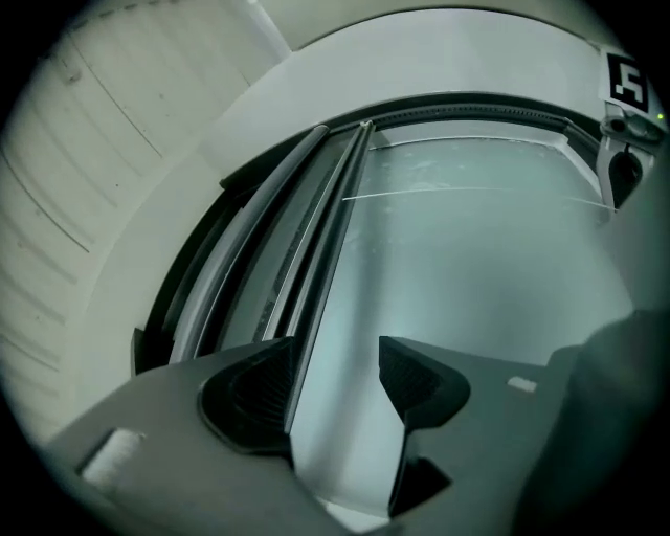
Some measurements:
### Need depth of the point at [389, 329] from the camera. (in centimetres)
21.2

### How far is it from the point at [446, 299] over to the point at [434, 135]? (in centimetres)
58.4

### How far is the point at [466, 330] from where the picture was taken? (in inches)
6.6

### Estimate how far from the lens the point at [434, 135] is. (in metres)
0.416

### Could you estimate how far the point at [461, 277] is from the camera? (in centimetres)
20.3

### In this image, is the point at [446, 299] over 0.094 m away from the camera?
Yes.

